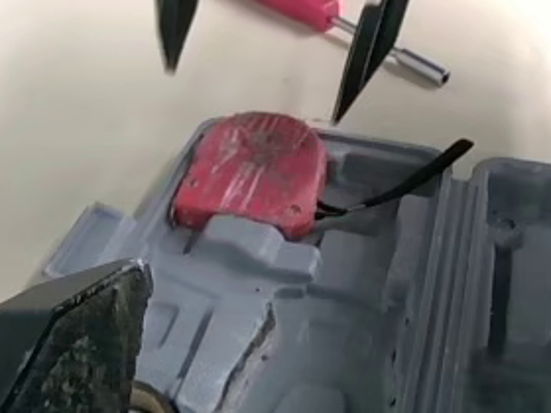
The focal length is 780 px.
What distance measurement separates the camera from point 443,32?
1.478 ft

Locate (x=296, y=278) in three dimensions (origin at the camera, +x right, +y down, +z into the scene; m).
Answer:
(0.008, 0.027, 0.289)

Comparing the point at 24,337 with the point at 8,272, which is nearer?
the point at 24,337

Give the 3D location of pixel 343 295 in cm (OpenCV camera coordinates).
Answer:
(2.5, 3.3, 28.4)

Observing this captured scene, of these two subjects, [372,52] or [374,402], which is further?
[372,52]

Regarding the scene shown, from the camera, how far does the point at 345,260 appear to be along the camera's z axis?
0.297m

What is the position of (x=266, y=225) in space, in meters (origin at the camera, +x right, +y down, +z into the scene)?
(-0.003, 0.008, 0.308)

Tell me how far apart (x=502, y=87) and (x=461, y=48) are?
44mm

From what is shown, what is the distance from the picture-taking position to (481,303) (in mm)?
276

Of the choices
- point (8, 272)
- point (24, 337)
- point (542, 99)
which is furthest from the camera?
point (542, 99)

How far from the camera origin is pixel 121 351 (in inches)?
3.65

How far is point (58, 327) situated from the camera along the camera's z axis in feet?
0.244

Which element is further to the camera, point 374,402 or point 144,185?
point 144,185

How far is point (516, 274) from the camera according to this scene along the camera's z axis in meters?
0.286

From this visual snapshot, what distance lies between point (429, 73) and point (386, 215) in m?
0.127

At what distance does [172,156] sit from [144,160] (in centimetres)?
1.2

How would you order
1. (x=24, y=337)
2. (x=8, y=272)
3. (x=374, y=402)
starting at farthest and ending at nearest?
(x=8, y=272)
(x=374, y=402)
(x=24, y=337)

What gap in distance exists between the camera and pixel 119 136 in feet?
1.219

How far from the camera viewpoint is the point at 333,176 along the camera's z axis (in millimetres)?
343

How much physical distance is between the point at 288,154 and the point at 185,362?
111 mm

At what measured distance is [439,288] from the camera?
0.277 metres

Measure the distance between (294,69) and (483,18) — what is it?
13.1 centimetres

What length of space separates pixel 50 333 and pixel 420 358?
0.195 meters
